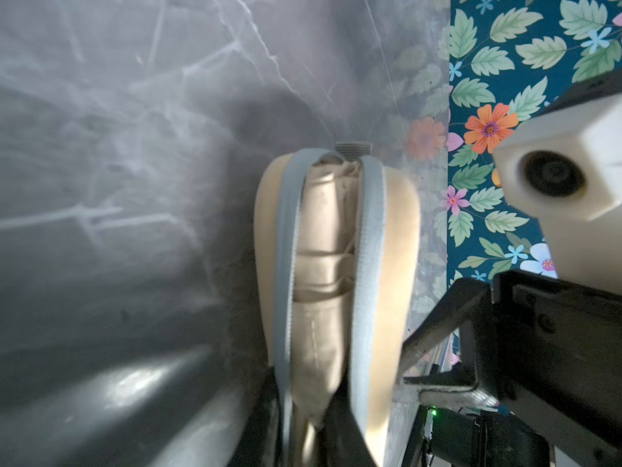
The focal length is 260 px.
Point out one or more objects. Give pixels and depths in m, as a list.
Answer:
- beige pouch (321, 258): 0.075 m

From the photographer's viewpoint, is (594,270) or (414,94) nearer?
(594,270)

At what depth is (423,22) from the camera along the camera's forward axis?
1.080 feet

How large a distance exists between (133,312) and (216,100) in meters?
0.069

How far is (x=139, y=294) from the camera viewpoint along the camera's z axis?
0.243 ft

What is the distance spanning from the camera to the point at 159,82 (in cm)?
7.5

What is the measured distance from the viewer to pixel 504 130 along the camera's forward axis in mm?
534

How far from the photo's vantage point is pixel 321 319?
0.074 meters

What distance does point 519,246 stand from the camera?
1.861 feet

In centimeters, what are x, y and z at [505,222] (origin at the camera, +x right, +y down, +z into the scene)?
(41.9, -2.1, 57.1)

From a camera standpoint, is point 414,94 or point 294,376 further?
point 414,94

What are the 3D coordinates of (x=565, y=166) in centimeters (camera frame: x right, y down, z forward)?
(8.6, -2.1, 9.0)

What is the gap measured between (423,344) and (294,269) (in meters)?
0.101

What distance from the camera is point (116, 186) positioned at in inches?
2.67

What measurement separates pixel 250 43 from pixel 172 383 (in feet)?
0.390

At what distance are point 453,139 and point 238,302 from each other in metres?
0.630

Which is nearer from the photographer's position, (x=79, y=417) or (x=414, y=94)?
(x=79, y=417)

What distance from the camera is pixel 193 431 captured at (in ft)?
0.294
